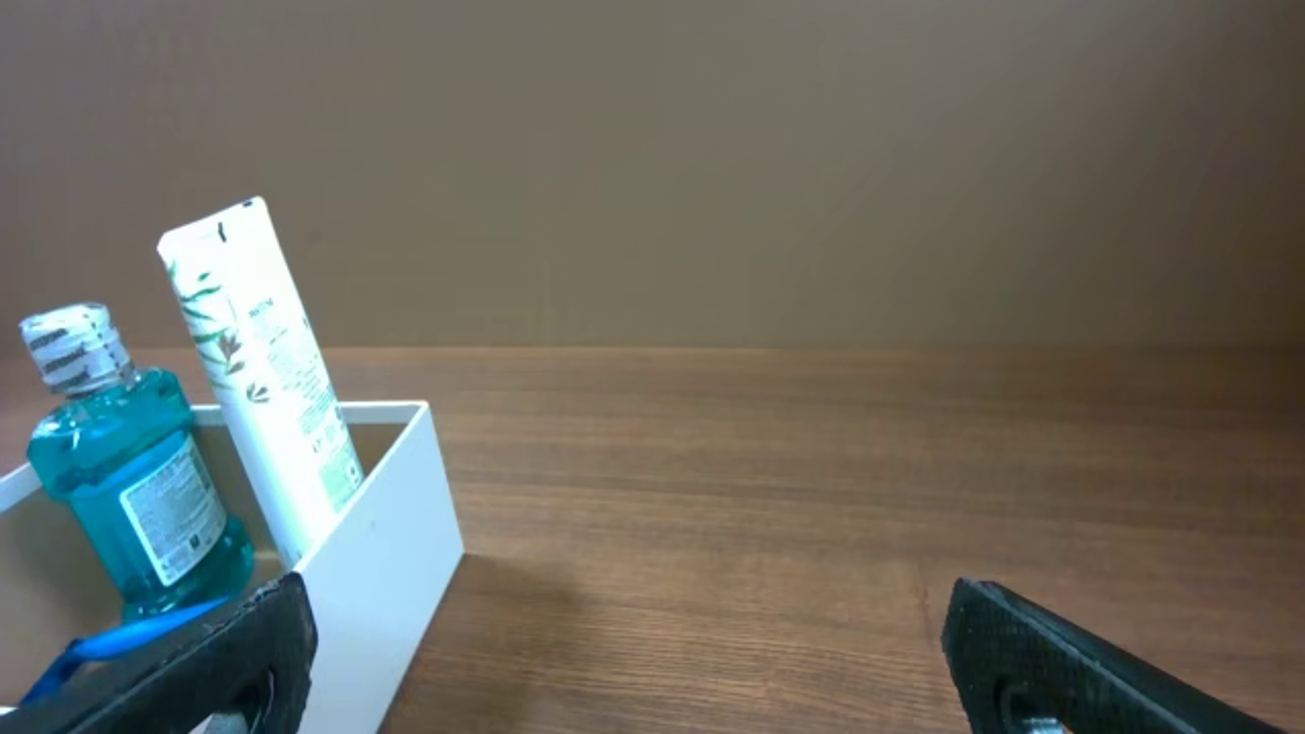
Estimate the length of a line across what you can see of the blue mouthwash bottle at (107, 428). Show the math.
True size ≈ 15.1 cm
Edges: (54, 311), (186, 604)
Size in the image = √((186 − 54)² + (604 − 311)²) = 321 px
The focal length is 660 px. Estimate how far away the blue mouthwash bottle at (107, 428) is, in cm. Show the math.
Distance = focal length × true size ÷ size in the image = 660 × 15.1 ÷ 321 = 31.0 cm
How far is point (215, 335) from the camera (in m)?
0.259
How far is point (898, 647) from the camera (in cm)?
31.1
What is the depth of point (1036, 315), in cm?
58.2
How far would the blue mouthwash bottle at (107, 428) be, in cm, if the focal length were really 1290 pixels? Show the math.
Distance = focal length × true size ÷ size in the image = 1290 × 15.1 ÷ 321 = 60.7 cm
